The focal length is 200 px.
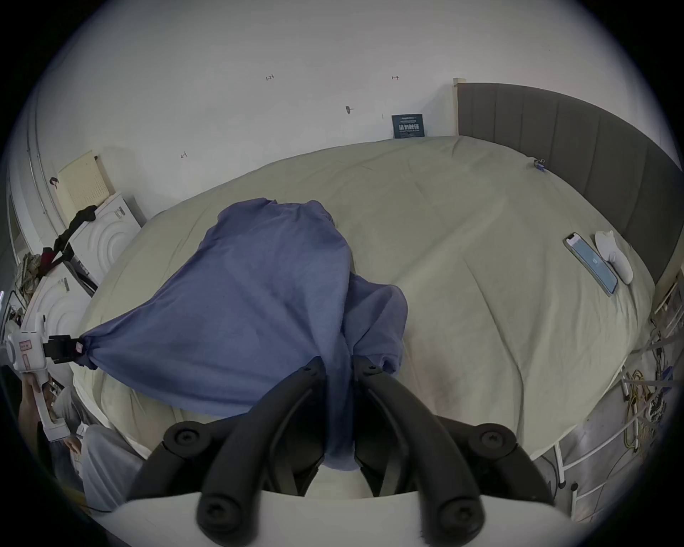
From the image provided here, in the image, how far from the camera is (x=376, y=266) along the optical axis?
10.32 inches

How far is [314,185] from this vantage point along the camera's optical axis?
1.630 feet

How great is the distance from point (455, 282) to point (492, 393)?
13.4cm

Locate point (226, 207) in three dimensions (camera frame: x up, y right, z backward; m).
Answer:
(0.214, -0.371, -0.557)

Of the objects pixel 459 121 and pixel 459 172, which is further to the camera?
pixel 459 121

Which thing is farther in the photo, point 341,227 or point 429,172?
point 429,172

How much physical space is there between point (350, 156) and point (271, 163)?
0.502 meters

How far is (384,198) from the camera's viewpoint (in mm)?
377

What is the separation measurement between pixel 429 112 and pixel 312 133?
648 millimetres

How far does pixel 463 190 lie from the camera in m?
0.349

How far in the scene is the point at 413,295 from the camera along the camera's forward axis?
22.1cm

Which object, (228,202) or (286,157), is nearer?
(228,202)

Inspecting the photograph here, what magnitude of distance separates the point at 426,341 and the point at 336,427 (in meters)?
0.131

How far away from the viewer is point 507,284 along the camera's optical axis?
0.648ft

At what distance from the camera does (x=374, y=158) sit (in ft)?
1.893

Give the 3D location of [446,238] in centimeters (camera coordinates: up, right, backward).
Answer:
(5.2, 15.3, -27.0)

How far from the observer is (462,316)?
190 mm

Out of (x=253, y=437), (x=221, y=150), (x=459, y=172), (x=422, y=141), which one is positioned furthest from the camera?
(x=221, y=150)

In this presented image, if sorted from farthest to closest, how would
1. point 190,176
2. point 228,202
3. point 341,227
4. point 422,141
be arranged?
point 190,176, point 422,141, point 228,202, point 341,227

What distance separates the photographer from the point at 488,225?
270mm

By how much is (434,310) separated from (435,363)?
5.9 cm

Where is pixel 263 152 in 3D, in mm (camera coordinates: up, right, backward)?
(653, -425, -914)

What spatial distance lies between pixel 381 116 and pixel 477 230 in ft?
3.069
